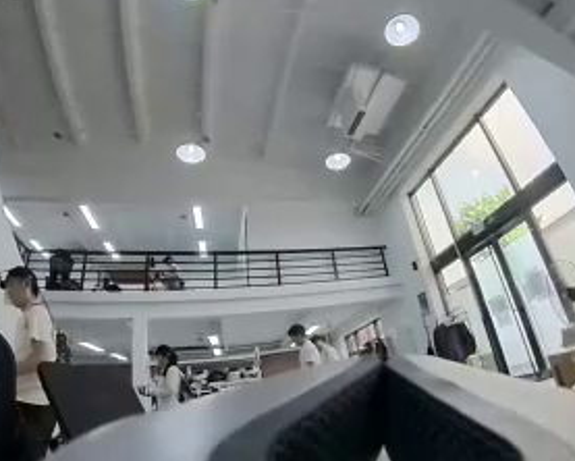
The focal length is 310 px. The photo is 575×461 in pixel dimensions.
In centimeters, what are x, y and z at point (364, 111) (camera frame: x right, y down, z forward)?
(120.6, -198.5, 483.7)

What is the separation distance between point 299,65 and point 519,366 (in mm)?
6238

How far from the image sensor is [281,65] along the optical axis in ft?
16.918

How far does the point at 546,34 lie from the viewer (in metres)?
1.237

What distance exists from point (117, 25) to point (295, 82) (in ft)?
10.181

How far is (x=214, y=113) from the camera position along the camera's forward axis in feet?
19.603

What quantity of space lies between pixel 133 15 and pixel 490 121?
19.622 ft

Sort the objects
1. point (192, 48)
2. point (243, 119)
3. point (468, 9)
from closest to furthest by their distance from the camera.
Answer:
point (468, 9)
point (192, 48)
point (243, 119)

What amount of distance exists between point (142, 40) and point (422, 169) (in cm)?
567.2

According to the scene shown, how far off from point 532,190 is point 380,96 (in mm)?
3014

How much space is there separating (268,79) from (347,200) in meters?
3.468

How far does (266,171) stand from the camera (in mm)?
7158

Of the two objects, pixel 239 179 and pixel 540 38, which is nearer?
pixel 540 38

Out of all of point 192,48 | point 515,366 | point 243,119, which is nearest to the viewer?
point 515,366

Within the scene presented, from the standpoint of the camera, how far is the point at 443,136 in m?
5.033

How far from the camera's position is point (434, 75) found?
15.390 ft

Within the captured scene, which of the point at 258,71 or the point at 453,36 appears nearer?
the point at 453,36

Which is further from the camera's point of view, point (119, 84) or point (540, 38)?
point (119, 84)

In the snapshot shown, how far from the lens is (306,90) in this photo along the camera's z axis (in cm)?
546.8

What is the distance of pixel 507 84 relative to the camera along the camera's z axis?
141.02 inches

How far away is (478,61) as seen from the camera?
376.9 centimetres

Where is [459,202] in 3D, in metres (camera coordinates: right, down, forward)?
(3.162, -0.500, 5.179)

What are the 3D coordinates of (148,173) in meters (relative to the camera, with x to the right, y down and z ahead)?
(-2.838, -1.103, 6.366)
